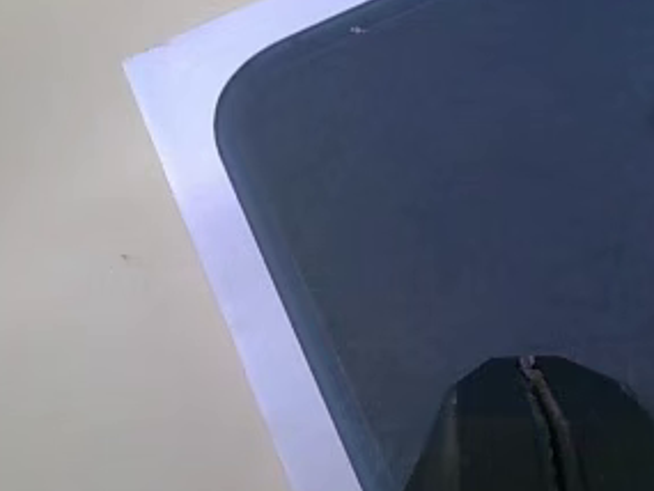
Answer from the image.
Depth of point (283, 294) from the viewer? Roughly is fine. Tell me briefly. Looks like 4 inches.
I want to know how far point (283, 320) is from the camera. Roughly is fine. Answer in a sentence. It's about 4 inches away.
Identify whichever of point (476, 219) and point (74, 450) lies farther from the camera. Tell me briefly. Point (74, 450), I'd say.
